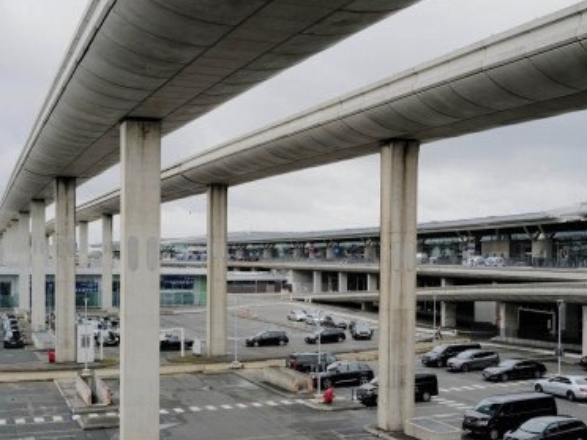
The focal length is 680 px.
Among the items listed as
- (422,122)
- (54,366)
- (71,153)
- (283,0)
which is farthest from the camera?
(54,366)

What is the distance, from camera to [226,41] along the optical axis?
16.9m

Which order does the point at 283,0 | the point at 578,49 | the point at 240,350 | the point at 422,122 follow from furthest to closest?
the point at 240,350, the point at 422,122, the point at 578,49, the point at 283,0

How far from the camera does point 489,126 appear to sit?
26.4m

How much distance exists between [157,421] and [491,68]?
669 inches

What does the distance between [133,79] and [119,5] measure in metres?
5.21

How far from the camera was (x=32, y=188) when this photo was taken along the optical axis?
185ft

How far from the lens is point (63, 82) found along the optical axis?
23363mm

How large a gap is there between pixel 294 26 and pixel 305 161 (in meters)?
21.4

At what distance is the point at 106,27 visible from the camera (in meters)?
16.6

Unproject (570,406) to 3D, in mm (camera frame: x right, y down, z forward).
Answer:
(14449, 9712, 35243)

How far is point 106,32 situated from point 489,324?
224 feet

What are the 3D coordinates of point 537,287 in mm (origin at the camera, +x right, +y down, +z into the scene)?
(19131, 5321, 53163)

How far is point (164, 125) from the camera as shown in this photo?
2706cm

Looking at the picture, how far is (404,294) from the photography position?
28.5 meters

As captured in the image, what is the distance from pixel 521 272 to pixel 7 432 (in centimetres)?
4637

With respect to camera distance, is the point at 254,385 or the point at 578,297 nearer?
the point at 254,385

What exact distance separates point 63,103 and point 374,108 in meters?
11.6

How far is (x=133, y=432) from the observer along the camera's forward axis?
25.0 metres

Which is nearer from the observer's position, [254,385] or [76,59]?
[76,59]

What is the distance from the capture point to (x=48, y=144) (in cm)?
3514

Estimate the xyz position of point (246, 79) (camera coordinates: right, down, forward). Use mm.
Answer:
(-1406, -4249, 20722)

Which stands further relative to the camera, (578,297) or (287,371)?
(578,297)
